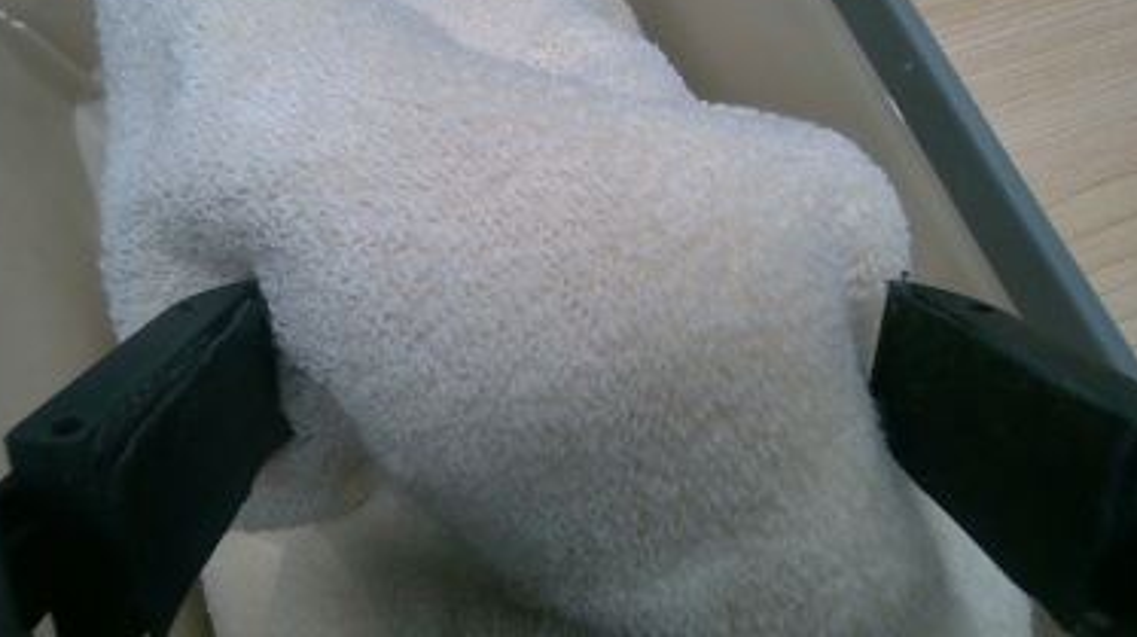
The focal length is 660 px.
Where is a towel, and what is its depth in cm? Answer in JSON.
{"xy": [544, 303], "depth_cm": 7.1}
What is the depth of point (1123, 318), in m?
0.21
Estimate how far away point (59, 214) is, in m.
0.18
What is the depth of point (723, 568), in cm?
7.5
